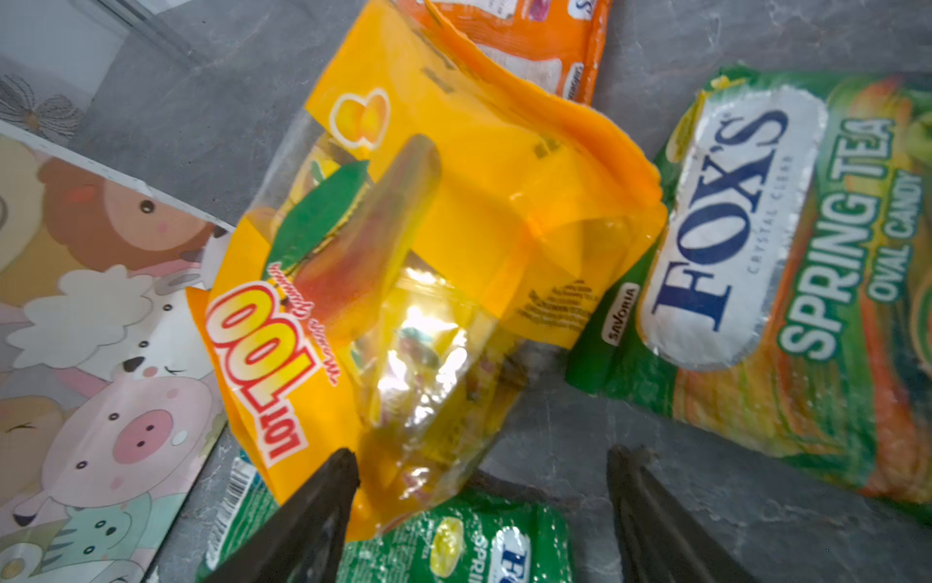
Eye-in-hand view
From the camera's view, relative to the orange snack packet at pixel (x=541, y=37), the bag at pixel (x=762, y=329) is on the right.
the on-screen vertical direction for getting the yellow mango packet at pixel (x=454, y=209) to the orange snack packet at pixel (x=541, y=37) is up
Measured against the green snack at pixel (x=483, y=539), the bag at pixel (x=762, y=329) falls to the right in the image.
Going from the yellow mango packet at pixel (x=454, y=209) to the green snack at pixel (x=483, y=539) in camera left/right, up/down and forward/back terms: 8 mm to the right, 109 mm down and 34 mm forward.
the orange snack packet at pixel (x=541, y=37) is the destination; in depth from the camera, the yellow mango packet at pixel (x=454, y=209) goes farther
The vertical direction in the picture that takes the orange snack packet at pixel (x=541, y=37) to the bag at pixel (x=762, y=329) is down.
